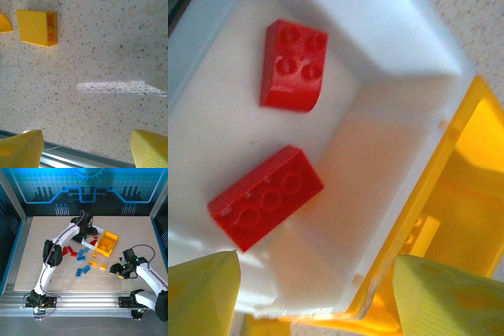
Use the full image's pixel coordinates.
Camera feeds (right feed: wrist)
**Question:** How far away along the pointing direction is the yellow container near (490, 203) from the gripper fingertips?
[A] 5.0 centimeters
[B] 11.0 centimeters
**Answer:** B

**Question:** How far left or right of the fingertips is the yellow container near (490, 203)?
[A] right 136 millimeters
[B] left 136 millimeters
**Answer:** A

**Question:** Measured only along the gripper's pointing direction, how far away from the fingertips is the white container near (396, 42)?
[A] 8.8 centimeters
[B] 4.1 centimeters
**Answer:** A

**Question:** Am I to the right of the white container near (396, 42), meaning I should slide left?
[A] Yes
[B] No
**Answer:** B

